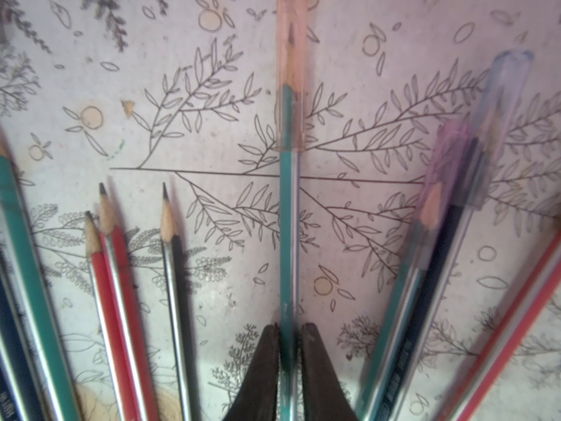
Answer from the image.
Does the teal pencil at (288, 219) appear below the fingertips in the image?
No.
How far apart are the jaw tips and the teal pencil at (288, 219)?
47mm.
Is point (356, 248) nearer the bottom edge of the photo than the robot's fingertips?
No.
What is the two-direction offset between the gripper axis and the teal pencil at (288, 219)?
1mm to the left / 44mm up.
